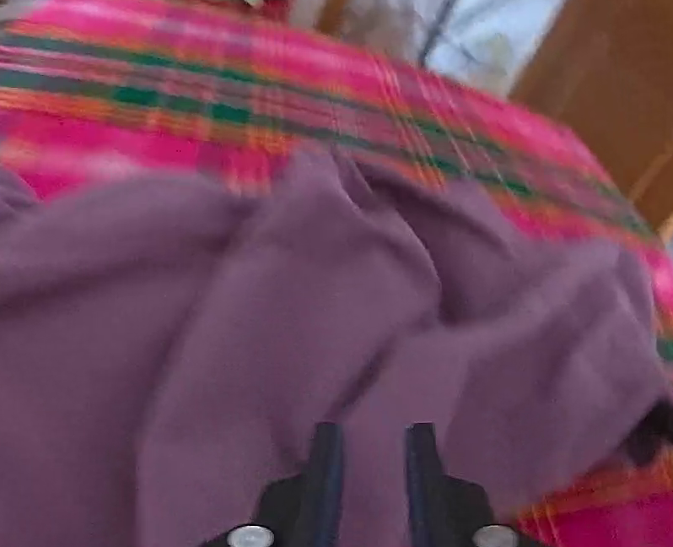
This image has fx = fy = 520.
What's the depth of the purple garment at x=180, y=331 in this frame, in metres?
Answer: 0.200 metres from the camera.
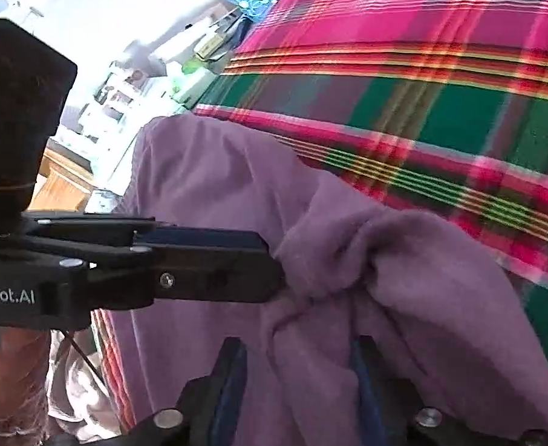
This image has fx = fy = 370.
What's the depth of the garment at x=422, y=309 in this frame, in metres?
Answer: 0.097 metres from the camera.
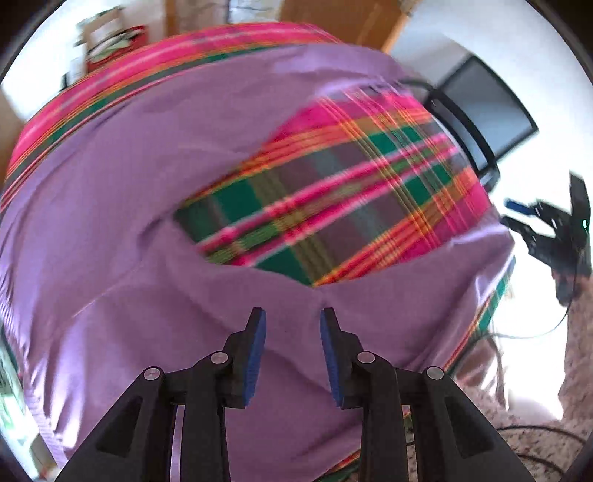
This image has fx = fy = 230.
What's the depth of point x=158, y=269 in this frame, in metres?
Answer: 0.158 metres from the camera.
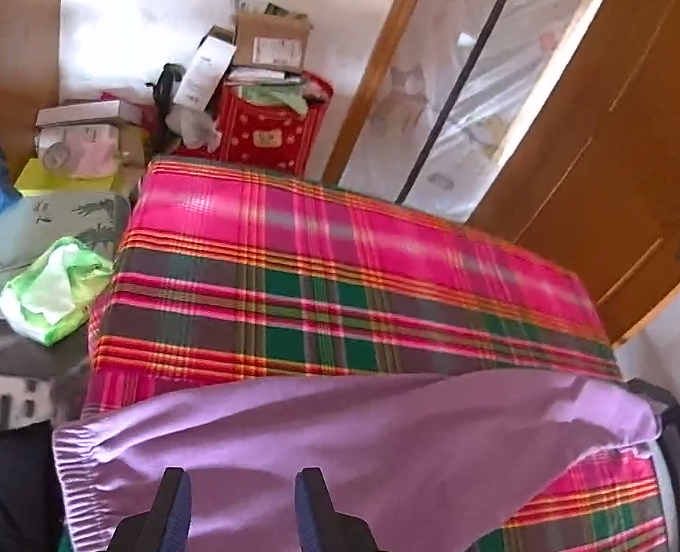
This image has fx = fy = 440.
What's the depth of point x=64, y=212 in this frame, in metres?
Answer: 0.574 metres from the camera.
